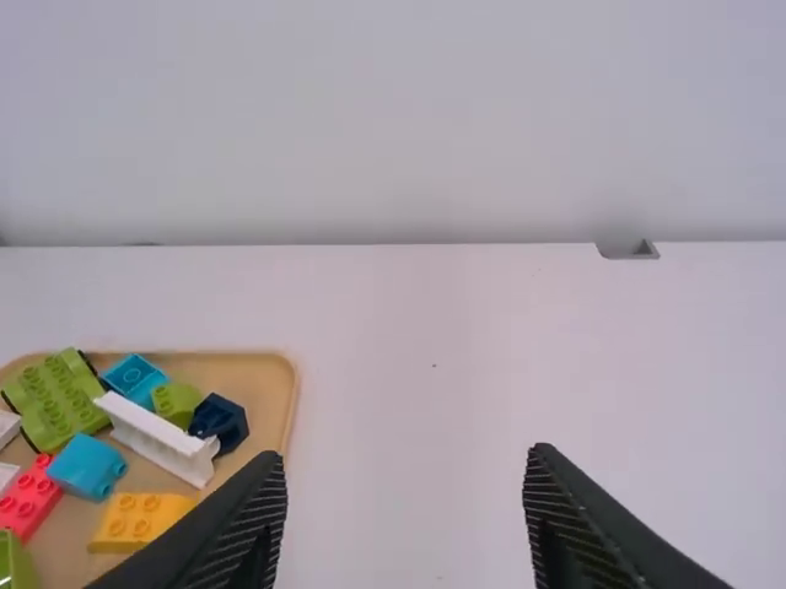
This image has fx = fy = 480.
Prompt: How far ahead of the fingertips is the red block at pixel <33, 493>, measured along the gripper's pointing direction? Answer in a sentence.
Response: The forward distance from the fingertips along the approach axis to the red block at pixel <33, 493> is 6.6 inches.

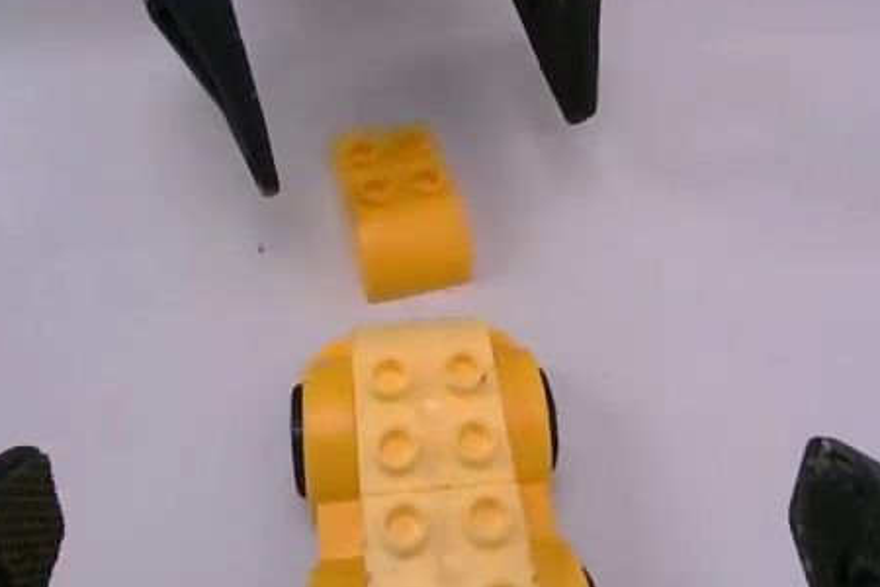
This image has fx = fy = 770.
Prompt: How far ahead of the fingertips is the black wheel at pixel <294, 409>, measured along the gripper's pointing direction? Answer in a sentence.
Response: The forward distance from the fingertips along the approach axis to the black wheel at pixel <294, 409> is 2.6 inches.

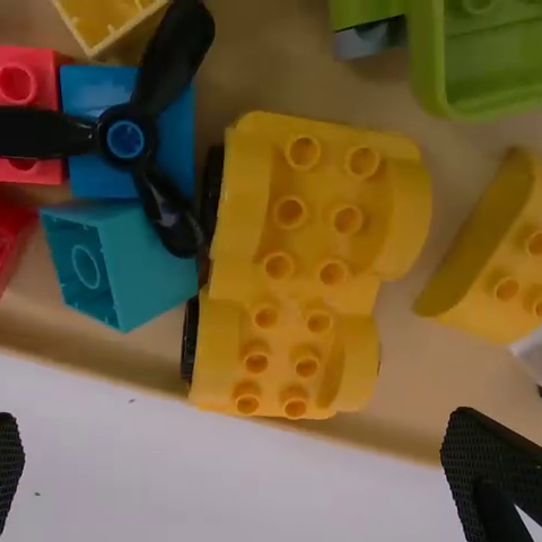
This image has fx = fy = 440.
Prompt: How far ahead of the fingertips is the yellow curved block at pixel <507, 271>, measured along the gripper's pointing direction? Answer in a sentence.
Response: The forward distance from the fingertips along the approach axis to the yellow curved block at pixel <507, 271> is 2.2 inches.

